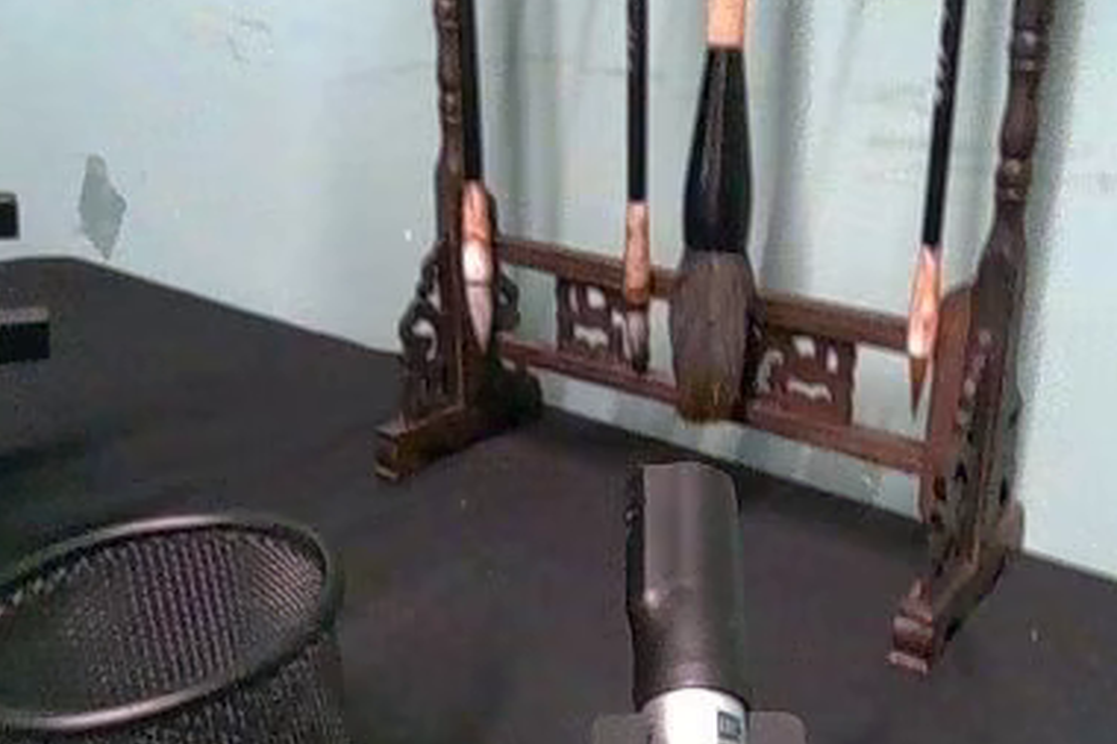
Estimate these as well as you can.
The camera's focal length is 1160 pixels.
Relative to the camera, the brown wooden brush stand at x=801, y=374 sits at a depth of 17.5 inches.
